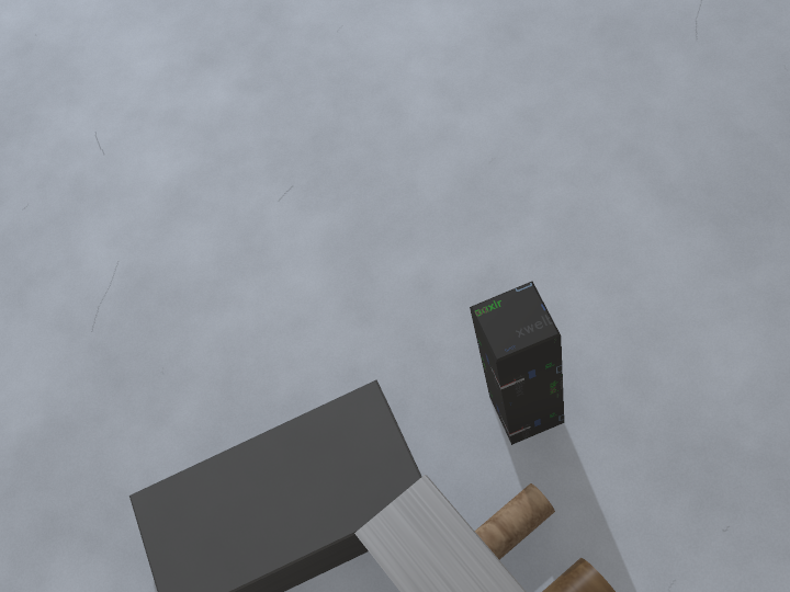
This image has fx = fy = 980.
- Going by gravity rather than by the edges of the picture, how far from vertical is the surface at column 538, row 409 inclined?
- 0 degrees
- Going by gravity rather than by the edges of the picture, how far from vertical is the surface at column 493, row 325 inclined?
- 90 degrees
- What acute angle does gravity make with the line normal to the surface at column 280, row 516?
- 0 degrees
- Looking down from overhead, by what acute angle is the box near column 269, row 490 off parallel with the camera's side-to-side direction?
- 23 degrees
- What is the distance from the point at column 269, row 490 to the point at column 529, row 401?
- 11 centimeters
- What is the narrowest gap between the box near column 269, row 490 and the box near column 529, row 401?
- 4 centimeters
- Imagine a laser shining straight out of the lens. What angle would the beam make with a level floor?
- 61 degrees
